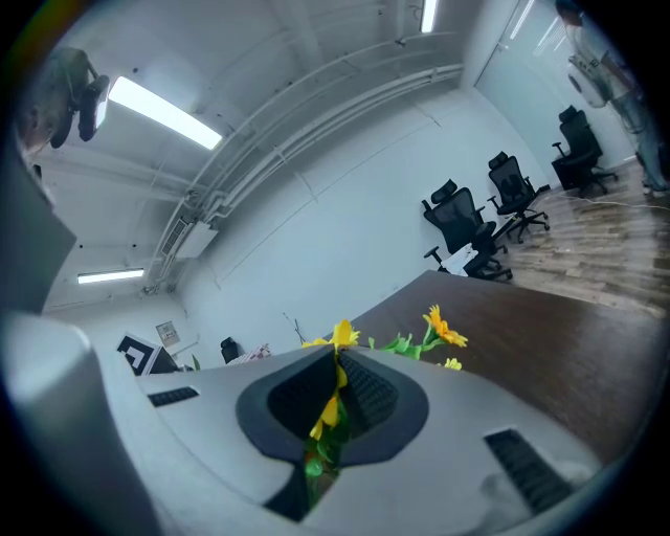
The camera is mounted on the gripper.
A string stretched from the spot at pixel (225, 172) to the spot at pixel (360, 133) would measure two hundred fifteen centimetres.
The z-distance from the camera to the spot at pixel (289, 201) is two hundred thirty-two centimetres.
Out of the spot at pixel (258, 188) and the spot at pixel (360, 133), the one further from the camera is the spot at pixel (258, 188).
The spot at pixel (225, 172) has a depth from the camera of one hundred eighty-nine centimetres.
